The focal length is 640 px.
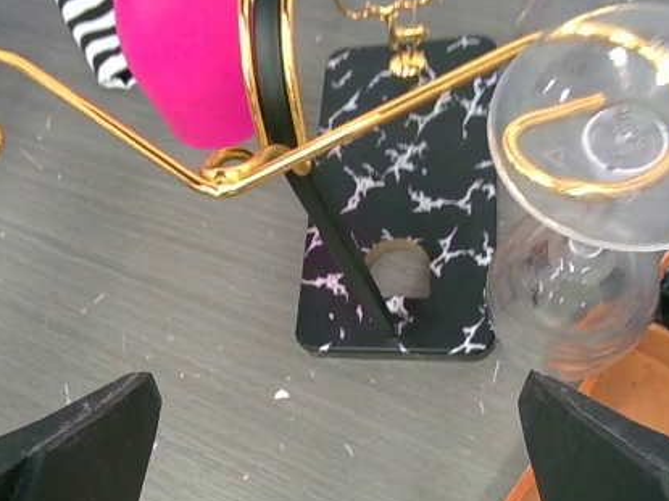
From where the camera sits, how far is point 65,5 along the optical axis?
67.0 centimetres

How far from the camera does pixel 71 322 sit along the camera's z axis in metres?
0.53

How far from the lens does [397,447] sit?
0.42 metres

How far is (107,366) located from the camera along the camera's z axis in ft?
1.64

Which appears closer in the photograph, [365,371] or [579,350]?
[579,350]

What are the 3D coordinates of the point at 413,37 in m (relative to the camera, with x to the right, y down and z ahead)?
(0.061, -0.162, 0.501)

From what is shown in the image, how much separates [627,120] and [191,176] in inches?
4.59

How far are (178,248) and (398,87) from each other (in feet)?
0.73

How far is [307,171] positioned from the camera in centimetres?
23.4

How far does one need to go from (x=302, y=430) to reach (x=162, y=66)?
253 mm

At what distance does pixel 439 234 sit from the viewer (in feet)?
1.50

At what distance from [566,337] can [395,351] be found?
199 mm

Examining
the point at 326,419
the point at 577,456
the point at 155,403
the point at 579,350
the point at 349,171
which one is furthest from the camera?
the point at 349,171

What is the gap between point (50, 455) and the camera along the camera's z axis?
0.10 metres

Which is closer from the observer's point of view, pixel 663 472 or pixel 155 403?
pixel 663 472

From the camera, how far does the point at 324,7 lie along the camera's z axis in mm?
597

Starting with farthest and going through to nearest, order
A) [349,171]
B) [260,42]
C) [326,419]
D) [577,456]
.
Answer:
1. [349,171]
2. [326,419]
3. [260,42]
4. [577,456]

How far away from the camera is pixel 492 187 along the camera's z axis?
0.46 meters

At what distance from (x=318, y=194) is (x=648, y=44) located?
0.440ft

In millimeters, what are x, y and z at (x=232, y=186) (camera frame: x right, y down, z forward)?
(-28, -18, 179)

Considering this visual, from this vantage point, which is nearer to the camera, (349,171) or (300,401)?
(300,401)

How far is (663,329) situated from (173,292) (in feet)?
1.17

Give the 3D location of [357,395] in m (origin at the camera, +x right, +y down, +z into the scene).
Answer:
(0.016, 0.103, 0.441)
